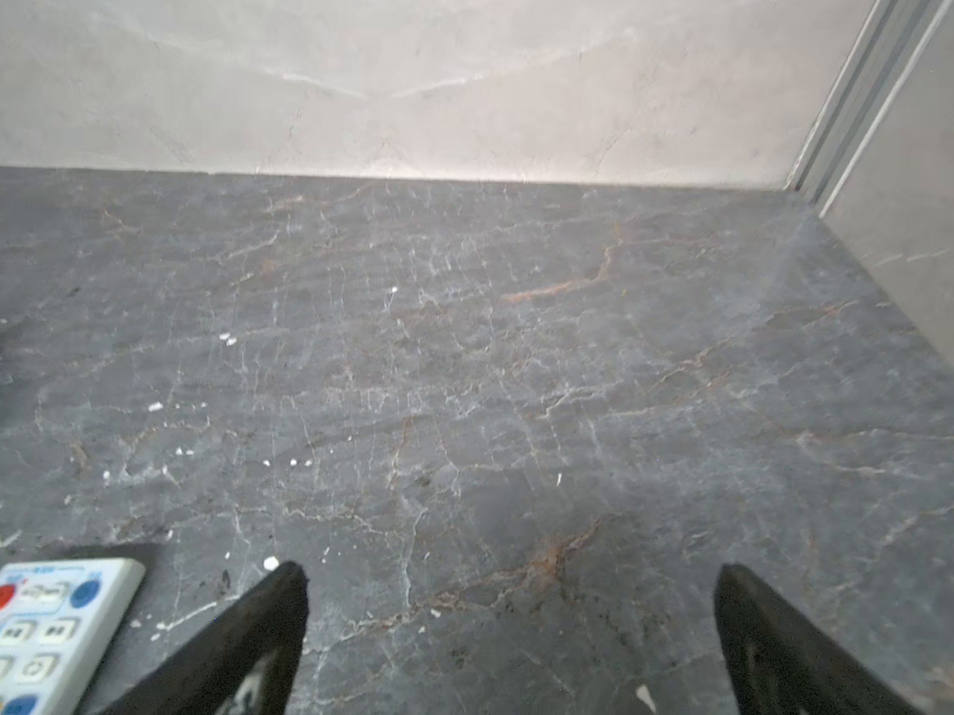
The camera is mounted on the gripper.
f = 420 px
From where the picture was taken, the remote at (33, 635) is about 0.155 m away.
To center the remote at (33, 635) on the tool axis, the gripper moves 0.178 m left and 0.073 m down.
